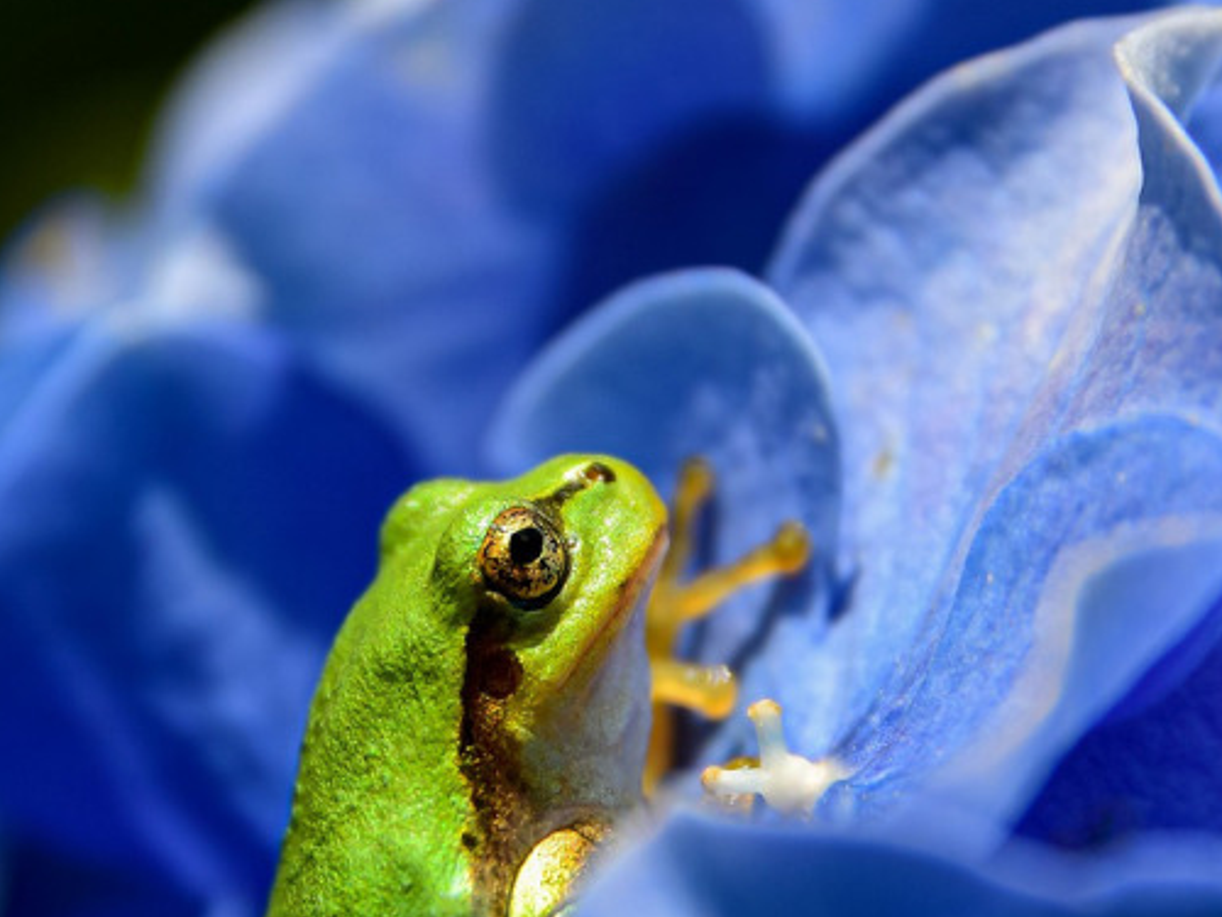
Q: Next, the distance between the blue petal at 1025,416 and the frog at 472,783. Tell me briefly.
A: About 3.6 centimeters.
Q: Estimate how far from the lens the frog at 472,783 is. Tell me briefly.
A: 16.2 centimeters or so.
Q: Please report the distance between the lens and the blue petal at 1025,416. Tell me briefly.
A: About 13.6 centimeters from the camera.
